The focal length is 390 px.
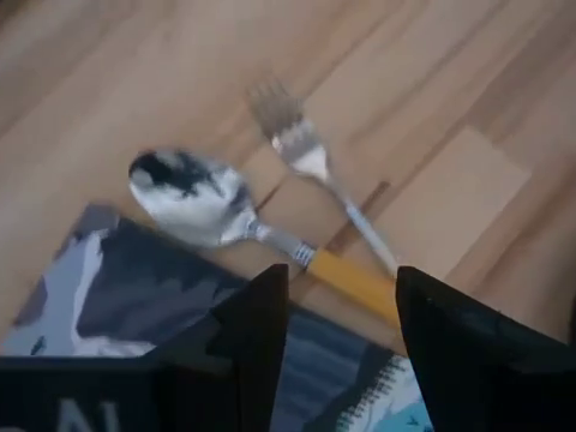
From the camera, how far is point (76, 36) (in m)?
0.222

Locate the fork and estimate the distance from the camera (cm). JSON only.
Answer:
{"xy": [288, 125], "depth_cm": 20.0}

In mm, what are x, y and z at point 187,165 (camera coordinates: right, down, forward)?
(-49, -25, 195)

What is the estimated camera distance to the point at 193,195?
191 millimetres

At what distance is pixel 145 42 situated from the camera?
217mm

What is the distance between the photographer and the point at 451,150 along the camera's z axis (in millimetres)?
190

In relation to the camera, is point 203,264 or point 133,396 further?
point 203,264

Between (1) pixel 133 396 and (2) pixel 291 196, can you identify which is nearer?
(1) pixel 133 396

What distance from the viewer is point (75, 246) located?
0.192 metres

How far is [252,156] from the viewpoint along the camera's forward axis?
199 millimetres

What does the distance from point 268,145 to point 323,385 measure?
11.7 cm

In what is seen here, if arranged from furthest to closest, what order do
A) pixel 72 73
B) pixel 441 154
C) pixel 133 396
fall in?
pixel 72 73 > pixel 441 154 > pixel 133 396

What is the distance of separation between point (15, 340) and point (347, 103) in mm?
194

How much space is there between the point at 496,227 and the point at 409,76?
0.089 m

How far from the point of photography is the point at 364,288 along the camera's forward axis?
17.5 centimetres

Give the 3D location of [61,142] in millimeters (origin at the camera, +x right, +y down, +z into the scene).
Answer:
(-118, -39, 211)

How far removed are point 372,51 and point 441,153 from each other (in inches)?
2.58

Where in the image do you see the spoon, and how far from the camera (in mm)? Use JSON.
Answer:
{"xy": [185, 198], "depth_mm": 190}

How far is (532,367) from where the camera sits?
2.12 inches
